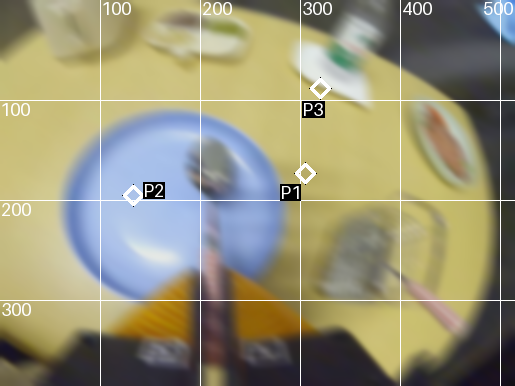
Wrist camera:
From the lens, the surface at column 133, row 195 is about 229 millimeters away.
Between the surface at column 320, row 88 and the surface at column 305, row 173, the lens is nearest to the surface at column 305, row 173.
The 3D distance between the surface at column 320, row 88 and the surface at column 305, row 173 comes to 179 millimeters.
